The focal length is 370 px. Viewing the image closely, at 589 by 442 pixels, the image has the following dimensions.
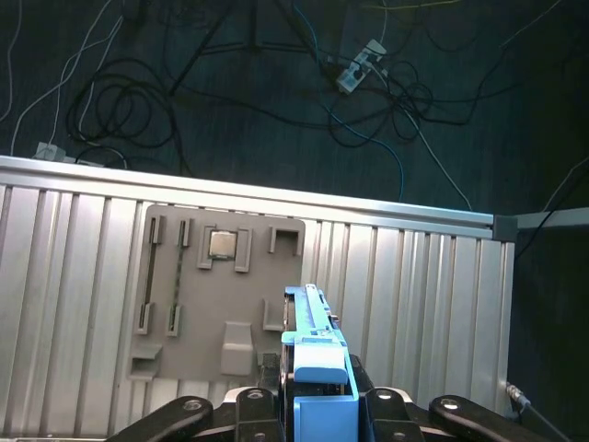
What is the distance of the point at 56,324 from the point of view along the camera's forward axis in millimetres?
449

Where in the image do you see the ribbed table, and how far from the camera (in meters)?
(414,305), 0.511 meters

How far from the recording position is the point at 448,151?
1.423m

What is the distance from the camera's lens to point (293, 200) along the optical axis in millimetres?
499

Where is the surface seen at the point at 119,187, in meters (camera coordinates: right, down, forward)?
(-0.229, -0.050, 0.473)

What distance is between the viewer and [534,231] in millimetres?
1215

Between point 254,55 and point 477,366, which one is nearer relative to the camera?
point 477,366

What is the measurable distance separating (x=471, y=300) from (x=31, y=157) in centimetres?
140.1

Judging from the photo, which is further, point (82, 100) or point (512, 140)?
point (512, 140)

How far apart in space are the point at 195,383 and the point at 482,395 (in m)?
0.401

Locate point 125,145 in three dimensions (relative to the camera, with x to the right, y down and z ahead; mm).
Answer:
(-597, -282, 1280)

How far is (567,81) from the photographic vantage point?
1510 mm

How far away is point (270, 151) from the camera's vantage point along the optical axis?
134.3 centimetres

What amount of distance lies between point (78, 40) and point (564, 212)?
1717 mm

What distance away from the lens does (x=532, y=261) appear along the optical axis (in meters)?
1.493

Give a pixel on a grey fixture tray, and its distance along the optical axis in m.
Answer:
[222, 295], 0.469 m

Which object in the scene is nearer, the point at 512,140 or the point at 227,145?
the point at 227,145

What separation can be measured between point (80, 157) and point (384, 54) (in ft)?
3.886

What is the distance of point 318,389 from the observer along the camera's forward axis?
0.390 feet
